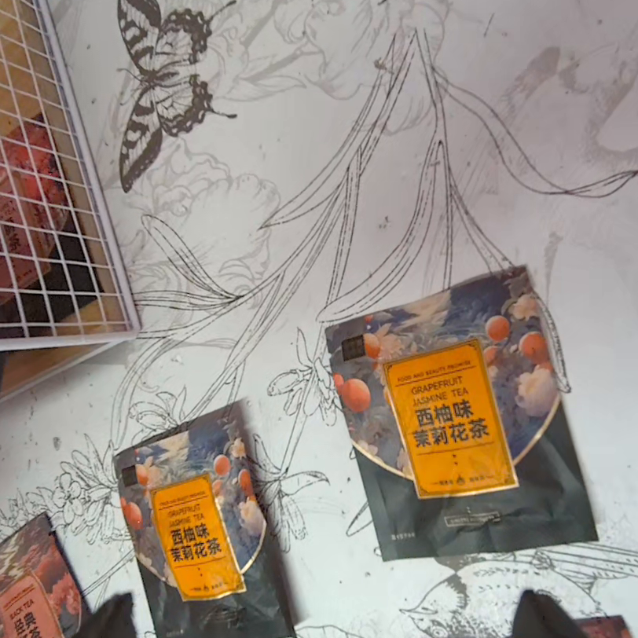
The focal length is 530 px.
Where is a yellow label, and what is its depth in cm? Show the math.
Position in the image: (440, 384)
Endpoints: (402, 438), (497, 411)
Apparent size = √((497 - 402)² + (438 - 411)²) = 99 px
True size ≈ 3.6 cm
Depth = focal length · true size / apparent size = 530 · 3.6 / 99 = 19.3 cm
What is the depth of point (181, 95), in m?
0.241
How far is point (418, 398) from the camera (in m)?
0.200
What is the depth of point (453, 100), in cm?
19.6
